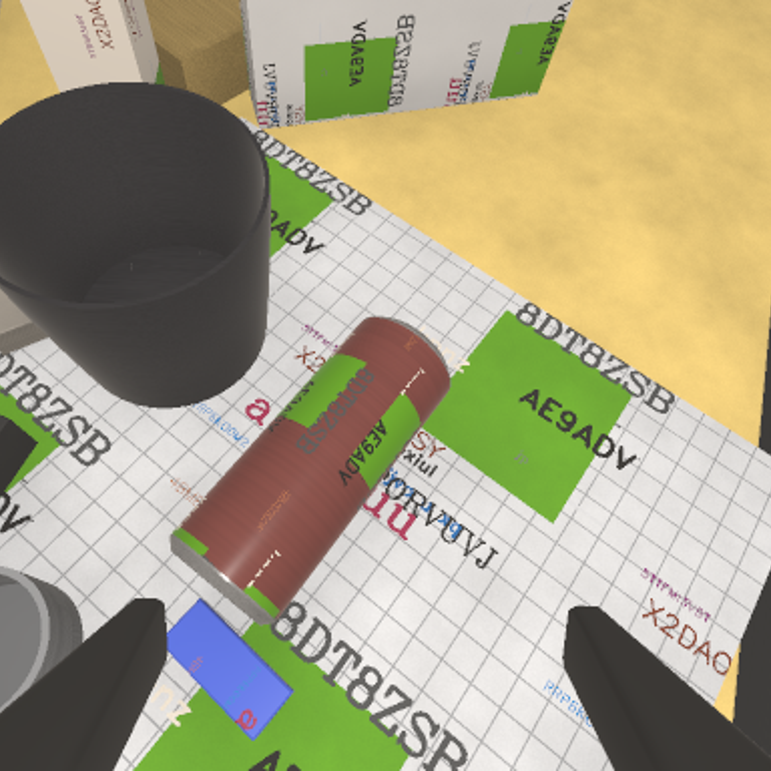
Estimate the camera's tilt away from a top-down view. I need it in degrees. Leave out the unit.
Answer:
27
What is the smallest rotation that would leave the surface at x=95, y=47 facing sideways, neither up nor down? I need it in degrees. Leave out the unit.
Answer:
0
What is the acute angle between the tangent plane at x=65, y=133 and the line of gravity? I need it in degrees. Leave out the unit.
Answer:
3
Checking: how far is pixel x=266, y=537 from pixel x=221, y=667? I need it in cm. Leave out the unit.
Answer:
5.6
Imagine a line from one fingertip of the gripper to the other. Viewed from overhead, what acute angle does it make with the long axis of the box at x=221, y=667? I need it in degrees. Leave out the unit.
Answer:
40
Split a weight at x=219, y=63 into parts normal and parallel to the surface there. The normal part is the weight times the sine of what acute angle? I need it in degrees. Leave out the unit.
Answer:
0
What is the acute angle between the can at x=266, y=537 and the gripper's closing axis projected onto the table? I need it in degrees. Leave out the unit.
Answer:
55
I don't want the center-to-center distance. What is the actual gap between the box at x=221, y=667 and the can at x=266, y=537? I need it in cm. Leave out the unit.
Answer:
0.6
